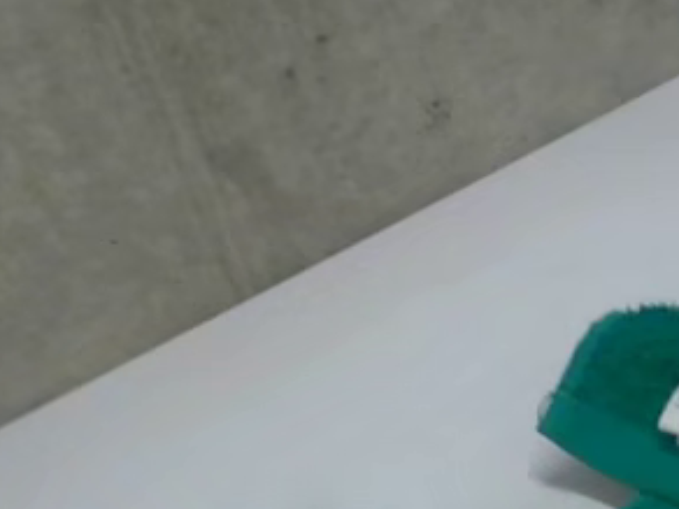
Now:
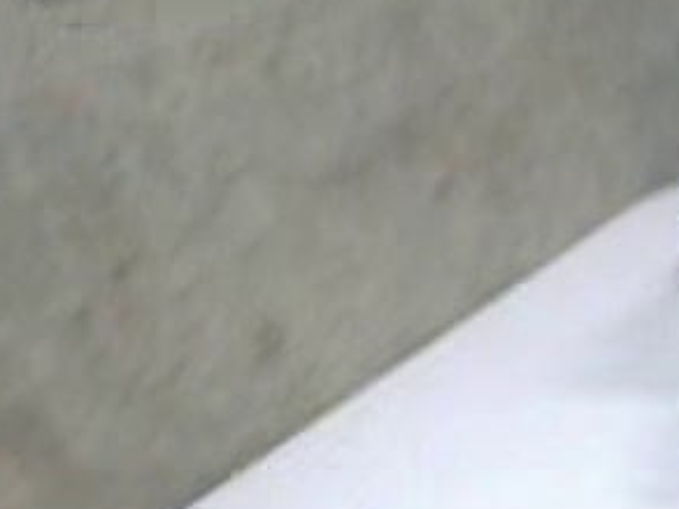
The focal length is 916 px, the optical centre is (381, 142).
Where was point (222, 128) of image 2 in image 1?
out of view
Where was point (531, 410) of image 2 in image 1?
[670, 172]
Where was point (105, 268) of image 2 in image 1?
[310, 36]
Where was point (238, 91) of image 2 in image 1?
out of view
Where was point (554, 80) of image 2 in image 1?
out of view
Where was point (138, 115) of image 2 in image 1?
out of view
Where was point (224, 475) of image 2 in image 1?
[396, 216]
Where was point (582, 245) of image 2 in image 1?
out of view
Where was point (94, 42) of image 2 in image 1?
out of view
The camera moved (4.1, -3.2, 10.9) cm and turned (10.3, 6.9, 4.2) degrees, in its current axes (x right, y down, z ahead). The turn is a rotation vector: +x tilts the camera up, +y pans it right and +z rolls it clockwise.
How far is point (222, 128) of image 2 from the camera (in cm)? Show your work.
In image 1: out of view, so can't triangulate
Depth ≈ 69.0 cm
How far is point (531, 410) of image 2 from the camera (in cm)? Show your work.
In image 1: (670, 172)
Lens distortion: small
Without the rotation = (670, 172) rotated by (-10.3, -6.9, -4.2) degrees = (564, 319)
Disparity in y = 319 - 410 = -91 px
Pixels from centre = 319 - 142 = 177 px
Depth = (focal length × move down - pixels from centre × move ahead) / disparity = (916 × (-3.2) - 177 × 10.9) / (-91) = (-2931.2 - 1929.3) / (-91) = -4860.5 / (-91) = 53.4 cm
